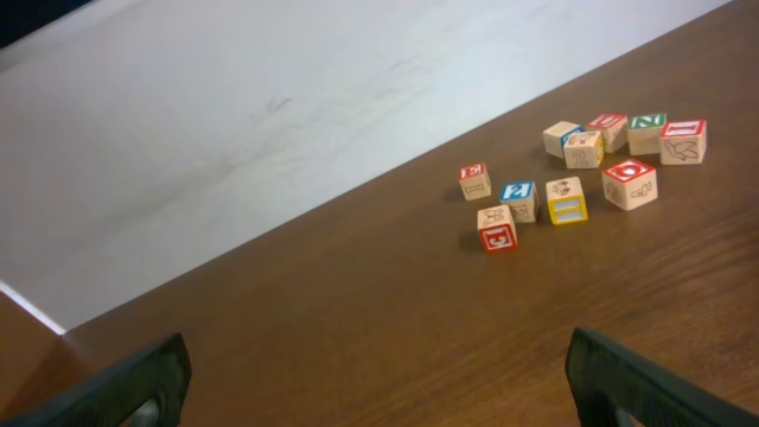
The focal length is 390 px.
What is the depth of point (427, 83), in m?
0.59
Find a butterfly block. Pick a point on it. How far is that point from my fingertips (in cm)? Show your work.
Where the fingertips would meet: at (377, 350), depth: about 9.5 cm
Butterfly block: at (629, 178), depth: about 32.8 cm
Ahead = object depth - fingertip depth = 32.8 - 9.5 = 23.3 cm
Right of the fingertips: about 21.4 cm
Down from the fingertips: about -6.5 cm
Total distance = sqrt(ahead^2 + right^2 + down^2) = sqrt(23.3^2 + 21.4^2 + (-6.5)^2) = 32.3 cm
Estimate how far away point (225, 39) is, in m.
0.52
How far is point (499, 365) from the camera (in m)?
0.27
